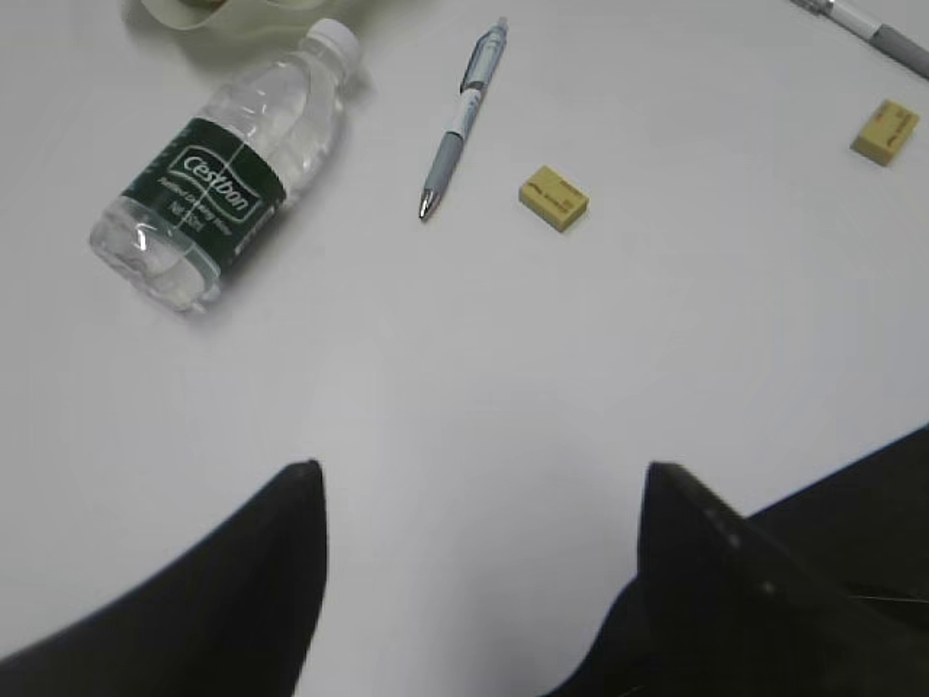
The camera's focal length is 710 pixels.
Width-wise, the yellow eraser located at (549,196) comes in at 2 cm.
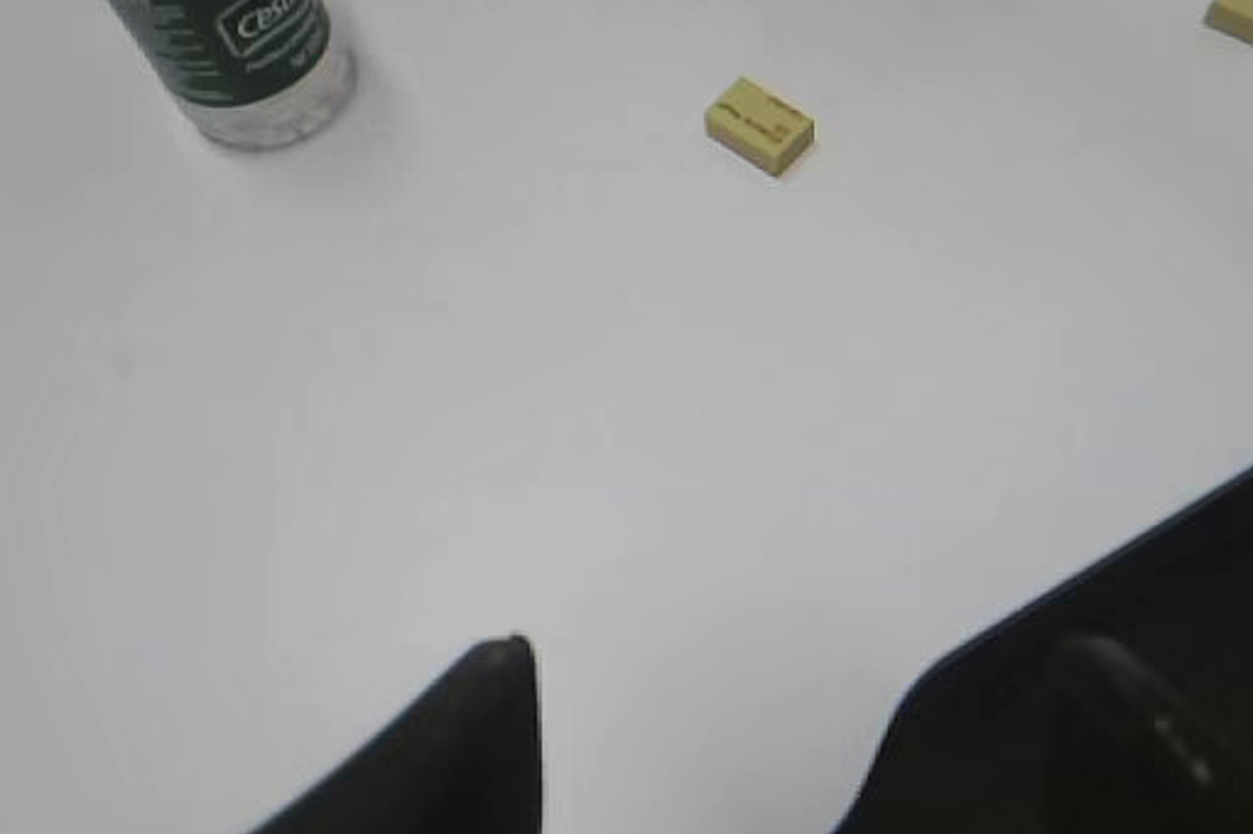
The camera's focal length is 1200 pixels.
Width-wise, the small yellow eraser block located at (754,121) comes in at 2 cm.
